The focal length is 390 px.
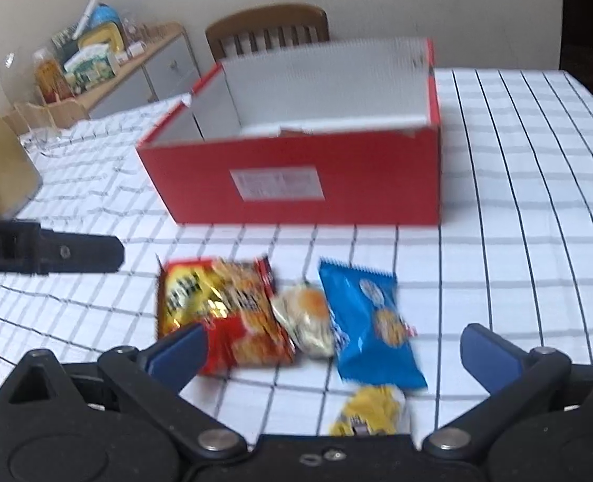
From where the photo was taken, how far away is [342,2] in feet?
3.536

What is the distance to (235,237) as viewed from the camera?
39.7cm

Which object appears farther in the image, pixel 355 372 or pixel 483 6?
pixel 483 6

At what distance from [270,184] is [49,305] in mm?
304

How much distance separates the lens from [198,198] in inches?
15.35

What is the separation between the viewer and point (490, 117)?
17.49 inches

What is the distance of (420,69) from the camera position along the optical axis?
1.410 ft

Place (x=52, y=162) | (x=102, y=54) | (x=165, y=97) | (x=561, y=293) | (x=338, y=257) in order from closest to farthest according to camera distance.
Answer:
1. (x=561, y=293)
2. (x=338, y=257)
3. (x=52, y=162)
4. (x=102, y=54)
5. (x=165, y=97)

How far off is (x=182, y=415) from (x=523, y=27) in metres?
1.398

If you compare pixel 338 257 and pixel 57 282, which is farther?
pixel 57 282

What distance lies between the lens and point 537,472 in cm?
4.2

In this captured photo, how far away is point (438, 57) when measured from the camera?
3.764ft

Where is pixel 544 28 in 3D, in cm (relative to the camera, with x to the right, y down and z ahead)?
(80.4, -71.1, 96.5)

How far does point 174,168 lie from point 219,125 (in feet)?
0.536

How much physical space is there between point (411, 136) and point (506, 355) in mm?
214

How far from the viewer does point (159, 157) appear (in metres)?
0.356

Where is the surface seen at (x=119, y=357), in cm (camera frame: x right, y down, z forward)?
(-4.3, 2.8, 8.5)
